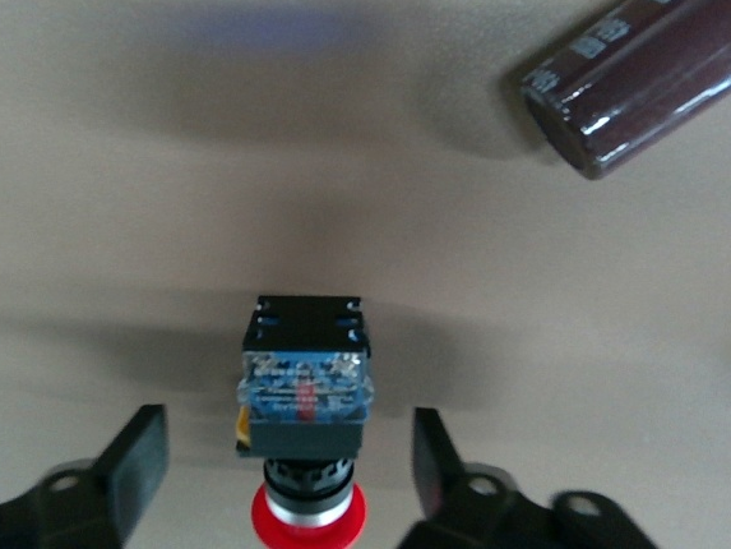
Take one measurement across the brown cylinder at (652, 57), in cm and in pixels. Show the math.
Actual size ~ 2.9 cm
Edges: (615, 6), (695, 115)
Size in the image = sqrt((695 - 615)**2 + (115 - 6)**2) = 135 px
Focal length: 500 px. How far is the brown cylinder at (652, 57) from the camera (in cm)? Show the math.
Distance from the camera = focal length * actual size / size in the image = 500 * 2.9 / 135 = 10.7 cm
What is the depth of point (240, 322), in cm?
15.8
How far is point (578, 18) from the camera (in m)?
0.118
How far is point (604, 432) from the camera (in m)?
0.174
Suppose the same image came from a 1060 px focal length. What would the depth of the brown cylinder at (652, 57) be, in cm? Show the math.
Distance from the camera = focal length * actual size / size in the image = 1060 * 2.9 / 135 = 22.8 cm
